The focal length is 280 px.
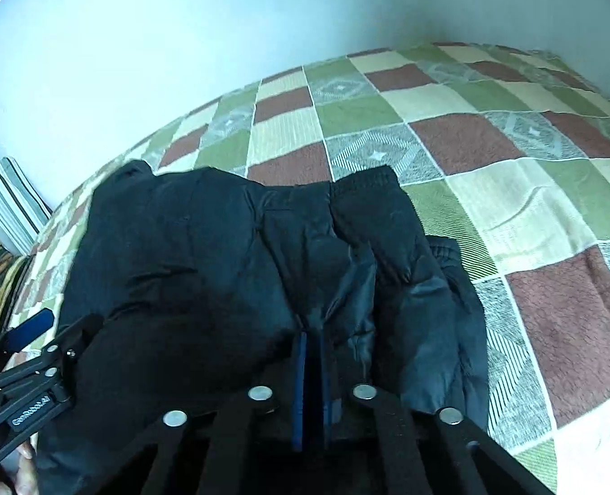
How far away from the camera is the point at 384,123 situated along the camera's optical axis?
0.280 meters

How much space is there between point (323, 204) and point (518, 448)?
0.171 meters

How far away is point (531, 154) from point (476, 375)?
221 millimetres

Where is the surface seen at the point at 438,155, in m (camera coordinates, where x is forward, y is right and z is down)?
(0.223, 0.121, -0.086)

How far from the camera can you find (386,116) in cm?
28.7

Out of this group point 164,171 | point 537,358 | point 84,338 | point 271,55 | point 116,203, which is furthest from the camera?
point 271,55

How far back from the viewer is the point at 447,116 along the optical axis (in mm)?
255

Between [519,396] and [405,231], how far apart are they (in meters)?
0.110

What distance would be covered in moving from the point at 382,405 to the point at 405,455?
20 mm

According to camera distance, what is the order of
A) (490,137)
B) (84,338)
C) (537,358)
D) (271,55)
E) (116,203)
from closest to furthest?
(537,358) → (84,338) → (116,203) → (490,137) → (271,55)

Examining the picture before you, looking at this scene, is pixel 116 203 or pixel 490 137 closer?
pixel 116 203

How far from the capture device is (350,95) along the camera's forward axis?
346 mm

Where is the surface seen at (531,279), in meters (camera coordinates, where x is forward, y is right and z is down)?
(0.131, 0.143, 0.016)

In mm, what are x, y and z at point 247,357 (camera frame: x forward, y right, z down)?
(116, -26, 49)

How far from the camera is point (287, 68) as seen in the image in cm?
53.9

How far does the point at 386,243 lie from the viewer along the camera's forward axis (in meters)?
0.127

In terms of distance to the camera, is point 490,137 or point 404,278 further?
point 490,137

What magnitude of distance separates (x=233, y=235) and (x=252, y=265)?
0.067 ft

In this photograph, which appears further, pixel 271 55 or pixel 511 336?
pixel 271 55

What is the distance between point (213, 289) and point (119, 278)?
7.2 cm

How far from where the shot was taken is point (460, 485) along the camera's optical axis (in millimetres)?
34

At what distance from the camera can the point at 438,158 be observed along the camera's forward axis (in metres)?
0.221

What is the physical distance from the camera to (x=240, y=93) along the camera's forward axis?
0.514 metres
